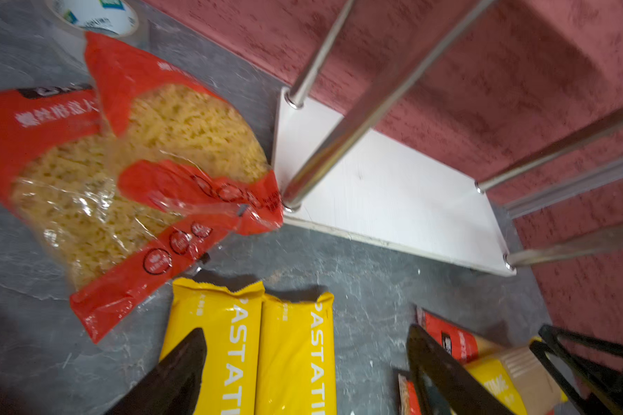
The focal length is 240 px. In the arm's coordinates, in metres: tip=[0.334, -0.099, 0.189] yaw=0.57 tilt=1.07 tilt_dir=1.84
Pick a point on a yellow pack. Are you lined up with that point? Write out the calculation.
Yellow pack: at (296, 359)
Spot straight below the gripper: (222, 348)
Offset right in the image ≈ 0.075 m
Offset up in the image ≈ -0.009 m
Image right, in the arm's axes = (cos(yaw), sin(yaw)) = (cos(0.57), sin(0.57)) = (0.842, 0.540)
Image up, in the arm's axes = (-sin(yaw), cos(yaw)) = (-0.540, 0.842)
Move = offset right * image right + offset up * image up = 0.075 * (0.842, 0.540) + (-0.009) * (-0.540, 0.842) = (0.068, 0.033) m
Target = tip + move = (0.334, -0.099) + (0.068, 0.033) = (0.402, -0.066) m
Length of the move = sqrt(0.068^2 + 0.033^2) = 0.076 m
Lined up (within 0.02 m)? 0.076 >= 0.02, so no
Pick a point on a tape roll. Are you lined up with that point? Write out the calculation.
Tape roll: at (112, 16)
Spot straight below the gripper: (222, 348)
Offset right in the image ≈ -0.197 m
Offset up in the image ≈ 0.350 m
Image right, in the arm's axes = (cos(yaw), sin(yaw)) = (cos(0.57), sin(0.57)) = (0.842, 0.540)
Image up, in the arm's axes = (-sin(yaw), cos(yaw)) = (-0.540, 0.842)
Move = offset right * image right + offset up * image up = -0.197 * (0.842, 0.540) + 0.350 * (-0.540, 0.842) = (-0.355, 0.188) m
Target = tip + move = (0.334, -0.099) + (-0.355, 0.188) = (-0.021, 0.089) m
Length of the move = sqrt((-0.355)^2 + 0.188^2) = 0.402 m
Lined up (within 0.02 m)? 0.402 >= 0.02, so no
